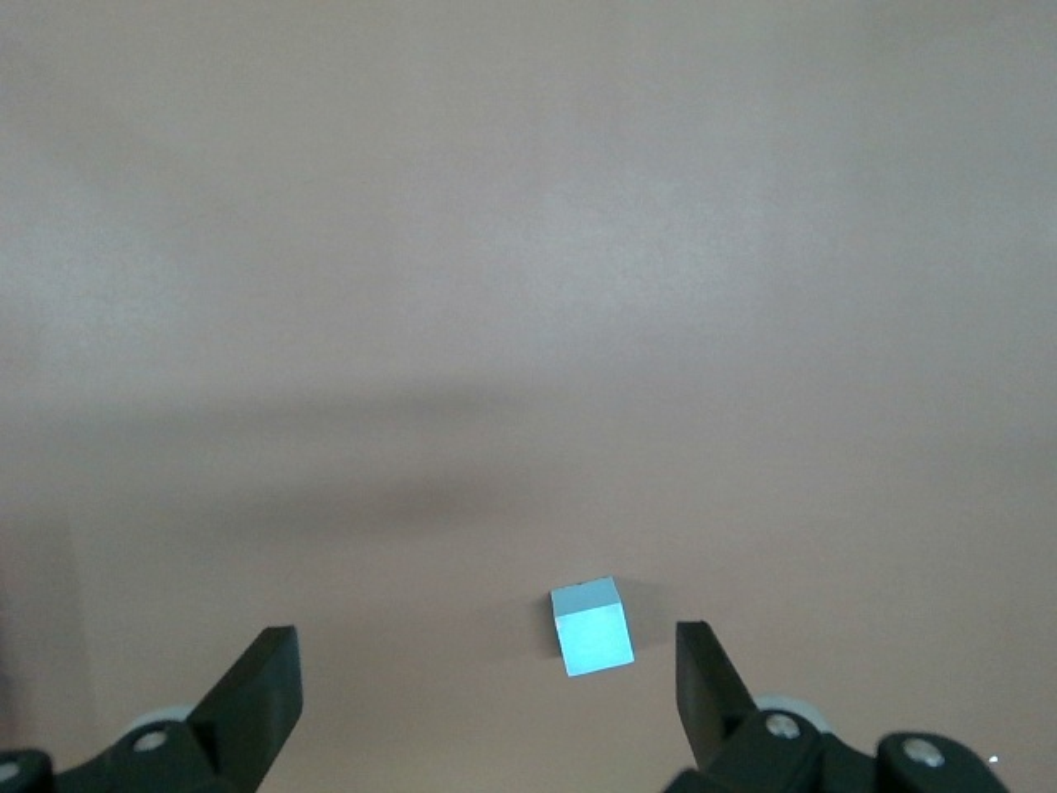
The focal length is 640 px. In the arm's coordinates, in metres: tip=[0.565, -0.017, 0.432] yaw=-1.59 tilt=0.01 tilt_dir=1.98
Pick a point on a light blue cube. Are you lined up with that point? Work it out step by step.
Light blue cube: pixel (592, 625)
Going straight down, the gripper lands at: (519, 407)
Gap right in the picture ≈ 0.062 m
Gap up in the picture ≈ -0.190 m
Picture right, in the arm's axes = (cos(yaw), sin(yaw)) = (cos(-1.59), sin(-1.59)) = (-0.019, -1.000)
Picture up, in the arm's axes = (-sin(yaw), cos(yaw)) = (1.000, -0.019)
Move = gap right * picture right + gap up * picture up = 0.062 * (-0.019, -1.000) + (-0.190) * (1.000, -0.019) = (-0.191, -0.058) m
New position = tip + move = (0.565, -0.017) + (-0.191, -0.058) = (0.374, -0.075) m
Distance to move = sqrt((-0.191)^2 + (-0.058)^2) = 0.200 m
Lined up (within 0.02 m)? 0.200 >= 0.02, so no
